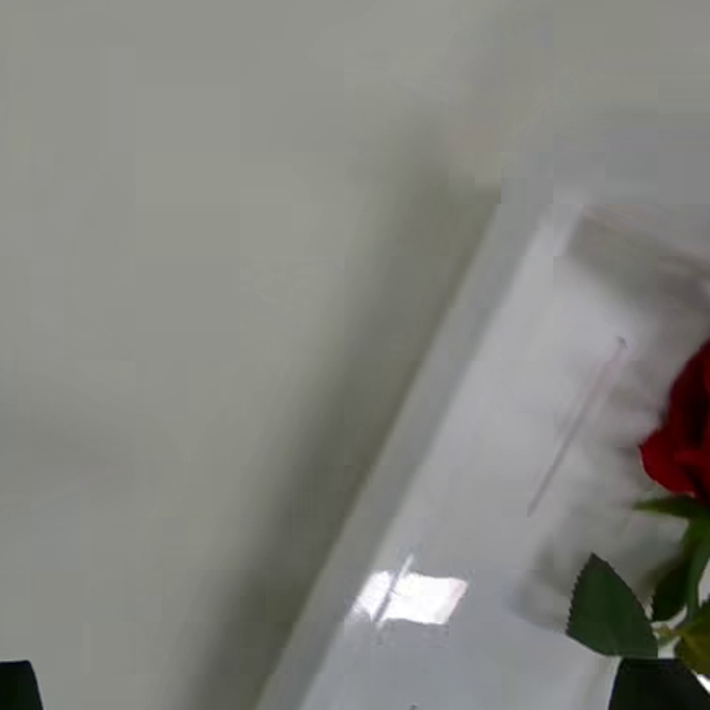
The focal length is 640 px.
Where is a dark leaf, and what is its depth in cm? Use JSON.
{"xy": [603, 612], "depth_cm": 25.5}
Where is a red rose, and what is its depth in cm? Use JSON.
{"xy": [681, 452], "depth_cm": 22.5}
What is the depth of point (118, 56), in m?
0.170
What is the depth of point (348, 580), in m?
0.244
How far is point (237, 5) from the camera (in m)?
0.171
